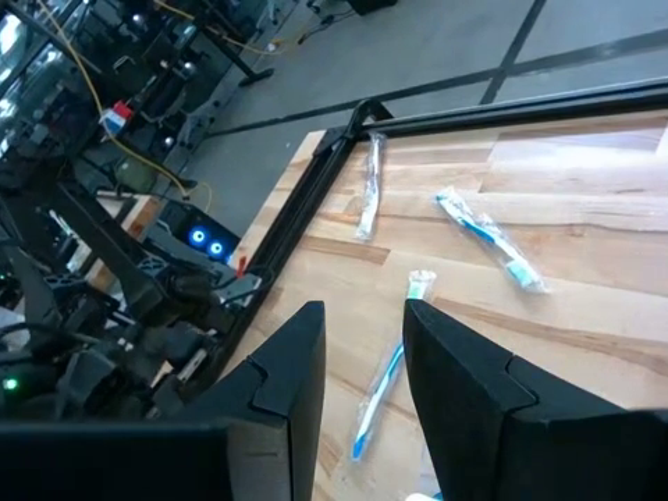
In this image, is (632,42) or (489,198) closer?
(489,198)

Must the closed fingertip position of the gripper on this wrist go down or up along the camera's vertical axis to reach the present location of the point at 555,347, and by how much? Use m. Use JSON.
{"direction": "down", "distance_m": 0.060}

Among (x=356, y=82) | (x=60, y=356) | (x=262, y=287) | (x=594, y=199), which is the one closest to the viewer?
(x=594, y=199)

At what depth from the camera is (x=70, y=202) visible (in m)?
0.568

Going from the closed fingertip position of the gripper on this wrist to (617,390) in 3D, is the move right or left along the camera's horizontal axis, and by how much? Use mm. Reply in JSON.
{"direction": "right", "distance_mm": 191}

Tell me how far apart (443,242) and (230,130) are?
4.257 m

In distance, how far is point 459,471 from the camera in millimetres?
76

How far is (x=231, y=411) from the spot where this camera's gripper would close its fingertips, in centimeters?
5.6

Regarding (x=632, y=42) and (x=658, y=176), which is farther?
(x=632, y=42)

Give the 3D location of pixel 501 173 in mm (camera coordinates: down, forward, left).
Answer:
(-86, 505, -186)

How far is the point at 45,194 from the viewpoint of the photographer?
1.832 ft

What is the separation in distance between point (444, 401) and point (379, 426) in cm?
38.5

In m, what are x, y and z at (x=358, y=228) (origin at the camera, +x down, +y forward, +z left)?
(-0.030, 0.624, -0.033)

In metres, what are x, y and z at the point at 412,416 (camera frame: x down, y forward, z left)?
(0.153, 0.418, -0.072)

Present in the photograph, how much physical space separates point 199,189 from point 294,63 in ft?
4.845

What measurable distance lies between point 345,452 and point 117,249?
0.373 metres

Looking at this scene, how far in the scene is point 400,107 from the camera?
8.155 feet

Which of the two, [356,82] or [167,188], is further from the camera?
[167,188]

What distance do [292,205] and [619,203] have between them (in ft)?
1.598

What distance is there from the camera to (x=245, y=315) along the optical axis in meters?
0.684

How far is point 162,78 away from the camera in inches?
158.77

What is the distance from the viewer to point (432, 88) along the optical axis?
2366 mm

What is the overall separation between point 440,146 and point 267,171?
274.2cm

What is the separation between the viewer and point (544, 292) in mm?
396

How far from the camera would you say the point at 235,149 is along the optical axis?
4.017 m

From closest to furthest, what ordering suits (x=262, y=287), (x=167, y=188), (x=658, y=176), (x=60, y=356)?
(x=658, y=176)
(x=60, y=356)
(x=262, y=287)
(x=167, y=188)

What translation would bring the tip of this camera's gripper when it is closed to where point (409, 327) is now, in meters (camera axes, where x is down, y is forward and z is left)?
(-0.001, -0.010, -0.007)
